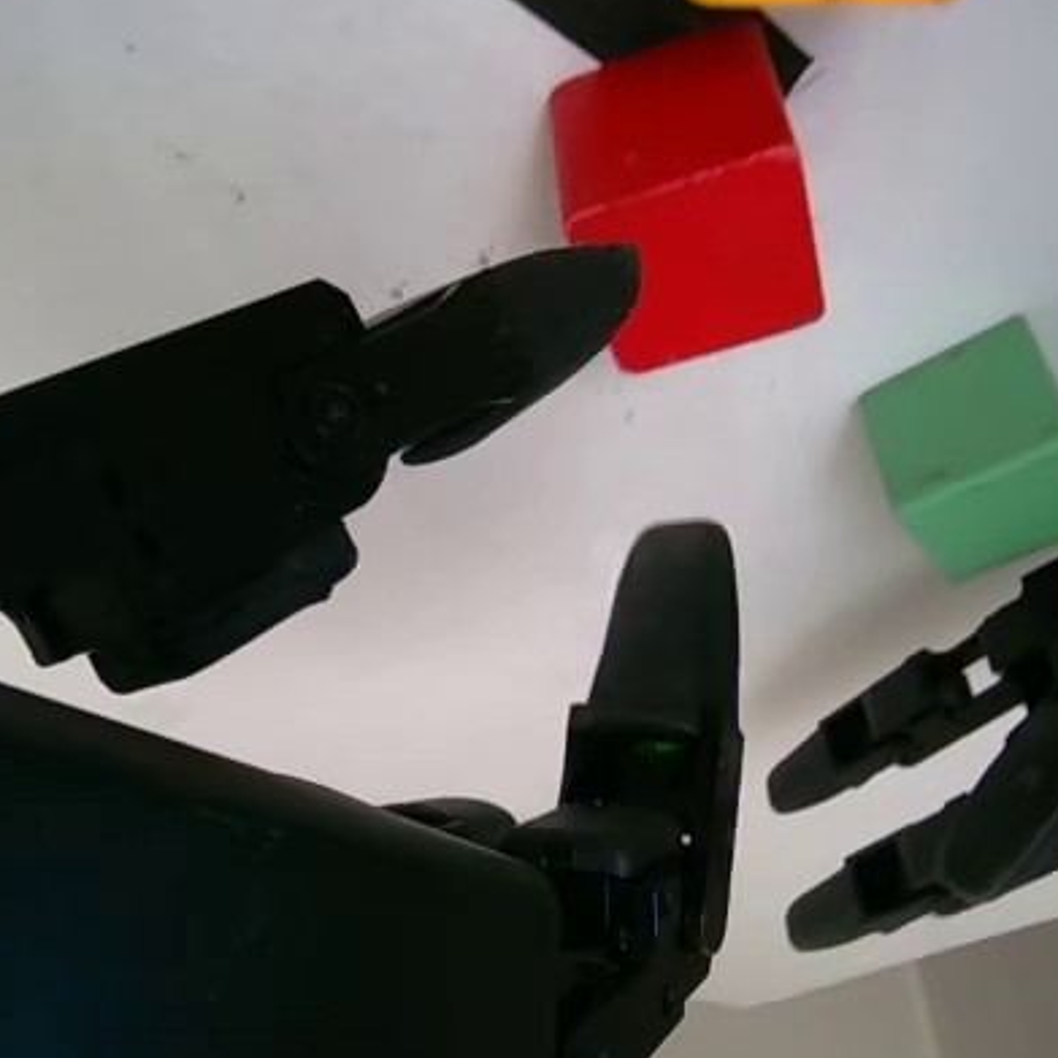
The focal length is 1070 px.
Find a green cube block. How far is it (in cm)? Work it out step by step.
Position in the image: (991, 469)
Opposite edges: (934, 360), (1027, 549)
Size in pixels = sqrt((1027 - 934)^2 + (549 - 360)^2) = 211 px
Actual size: about 5.9 cm
Distance = focal length * actual size / size in pixels = 1070 * 5.9 / 211 = 29.9 cm
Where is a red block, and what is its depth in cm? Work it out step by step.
Position in the image: (677, 158)
Opposite edges: (643, 55), (726, 346)
Size in pixels = sqrt((726 - 643)^2 + (346 - 55)^2) = 303 px
Actual size: about 6.2 cm
Distance = focal length * actual size / size in pixels = 1070 * 6.2 / 303 = 21.9 cm
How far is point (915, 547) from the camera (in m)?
0.376
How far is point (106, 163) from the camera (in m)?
0.252
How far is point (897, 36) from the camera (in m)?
0.225
